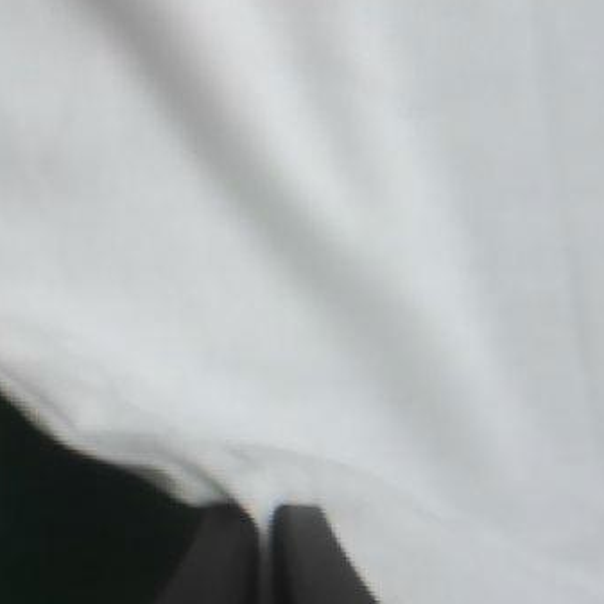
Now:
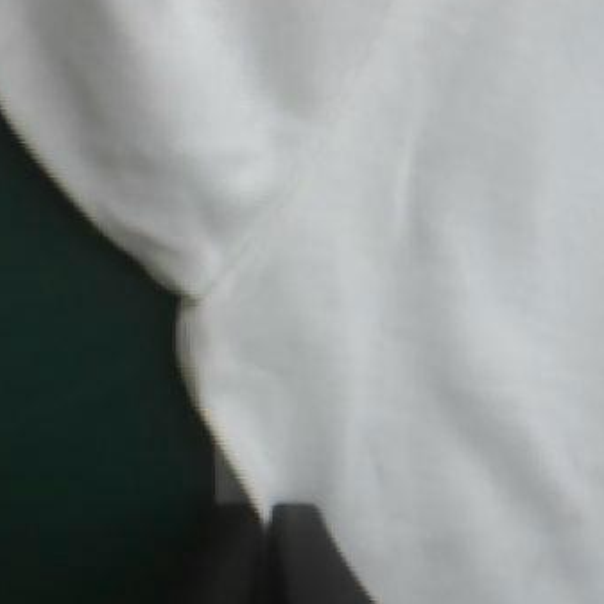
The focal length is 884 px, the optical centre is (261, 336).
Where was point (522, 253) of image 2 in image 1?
out of view
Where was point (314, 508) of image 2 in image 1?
moved
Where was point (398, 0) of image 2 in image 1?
out of view
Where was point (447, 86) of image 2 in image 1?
out of view
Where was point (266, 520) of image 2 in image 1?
on the gripper
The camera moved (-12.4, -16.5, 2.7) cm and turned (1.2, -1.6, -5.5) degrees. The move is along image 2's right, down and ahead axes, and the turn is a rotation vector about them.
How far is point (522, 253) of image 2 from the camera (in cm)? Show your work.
In image 1: out of view, so can't triangulate
Depth by eye ≈ 12.7 cm
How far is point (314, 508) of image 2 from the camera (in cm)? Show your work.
In image 1: it moved, so can't triangulate
Depth by eye ≈ 11.4 cm
